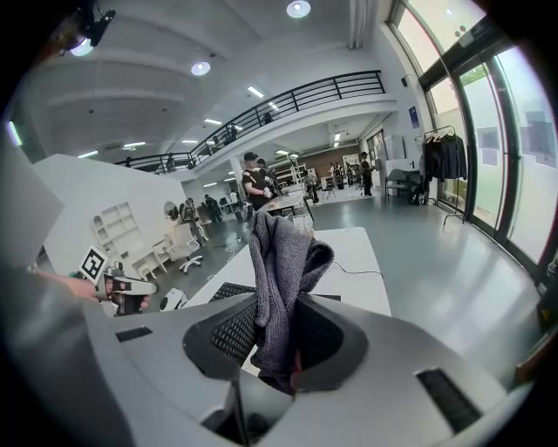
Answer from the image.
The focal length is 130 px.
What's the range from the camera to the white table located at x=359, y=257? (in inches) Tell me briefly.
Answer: The white table located at x=359, y=257 appears at a camera distance of 17.0 inches.
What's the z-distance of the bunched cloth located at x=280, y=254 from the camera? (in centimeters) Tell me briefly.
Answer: Looking through the camera, the bunched cloth located at x=280, y=254 is about 10.8 centimeters away.
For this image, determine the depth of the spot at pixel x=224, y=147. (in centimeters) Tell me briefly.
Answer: The camera is separated from the spot at pixel x=224, y=147 by 399.6 centimeters.
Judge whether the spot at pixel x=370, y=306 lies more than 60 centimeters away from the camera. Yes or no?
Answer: No
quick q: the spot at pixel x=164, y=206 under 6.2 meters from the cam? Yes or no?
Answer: Yes
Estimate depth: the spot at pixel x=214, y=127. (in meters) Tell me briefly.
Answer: The camera sees the spot at pixel x=214, y=127 at a depth of 4.205 meters.
